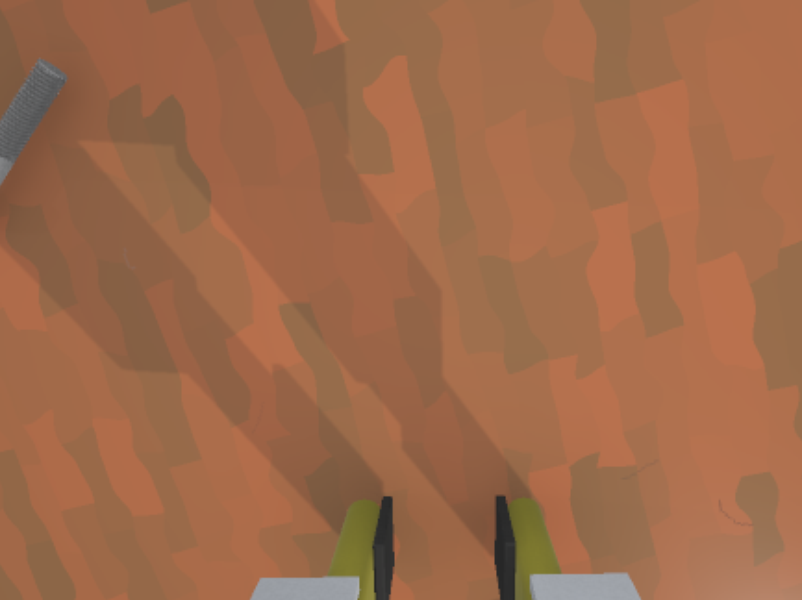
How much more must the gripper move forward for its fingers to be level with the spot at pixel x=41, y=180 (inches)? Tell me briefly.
0.2 inches more.
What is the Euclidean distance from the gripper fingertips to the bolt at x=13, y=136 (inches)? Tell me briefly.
Close to 5.2 inches.
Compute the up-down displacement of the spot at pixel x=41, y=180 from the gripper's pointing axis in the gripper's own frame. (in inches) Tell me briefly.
Around 3.4 inches up, I think.
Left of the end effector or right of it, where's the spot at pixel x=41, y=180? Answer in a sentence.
I'd say left.
